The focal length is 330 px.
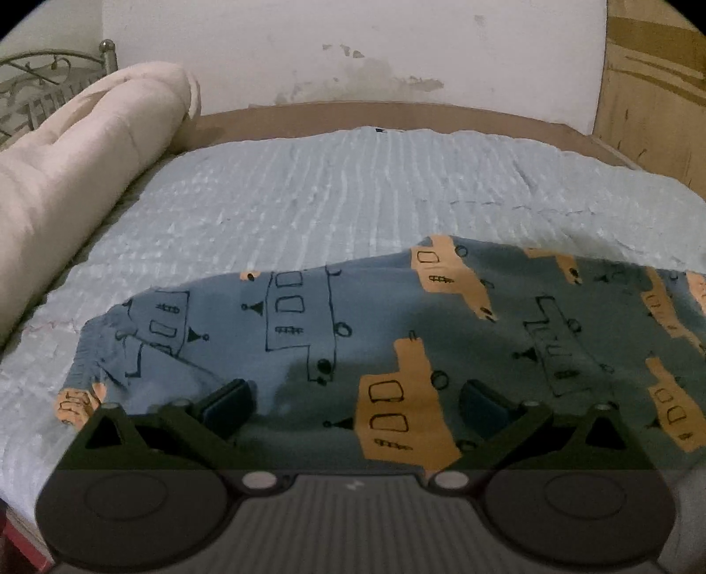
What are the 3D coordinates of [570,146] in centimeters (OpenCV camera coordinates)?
(65.1, -49.0, 75.9)

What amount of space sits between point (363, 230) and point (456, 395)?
172 mm

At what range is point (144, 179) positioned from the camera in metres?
0.441

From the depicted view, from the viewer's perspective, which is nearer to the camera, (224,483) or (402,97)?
(224,483)

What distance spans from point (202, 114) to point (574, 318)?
1.562 m

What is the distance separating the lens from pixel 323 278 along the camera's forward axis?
0.192 m

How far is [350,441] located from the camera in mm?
129

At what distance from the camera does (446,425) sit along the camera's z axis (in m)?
0.134

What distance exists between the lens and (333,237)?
0.877 ft

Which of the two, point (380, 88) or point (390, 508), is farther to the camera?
point (380, 88)

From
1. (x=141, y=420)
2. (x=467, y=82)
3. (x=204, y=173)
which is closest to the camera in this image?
(x=141, y=420)

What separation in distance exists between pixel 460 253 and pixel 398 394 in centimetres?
12.6

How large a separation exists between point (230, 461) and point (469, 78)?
1406mm

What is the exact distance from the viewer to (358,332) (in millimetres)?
175

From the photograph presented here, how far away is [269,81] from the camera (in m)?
1.078

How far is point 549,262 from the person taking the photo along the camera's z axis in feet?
0.685

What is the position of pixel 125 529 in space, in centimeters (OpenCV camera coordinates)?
(-3.9, 3.8, 3.5)

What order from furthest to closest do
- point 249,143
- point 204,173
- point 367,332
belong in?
point 249,143
point 204,173
point 367,332

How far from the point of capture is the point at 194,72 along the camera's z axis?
40.29 inches

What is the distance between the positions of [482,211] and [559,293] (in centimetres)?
14.3

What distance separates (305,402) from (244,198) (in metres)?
0.281

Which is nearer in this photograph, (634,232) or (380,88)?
(634,232)

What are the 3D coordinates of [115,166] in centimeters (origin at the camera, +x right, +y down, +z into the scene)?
(-33.9, -19.7, 33.7)
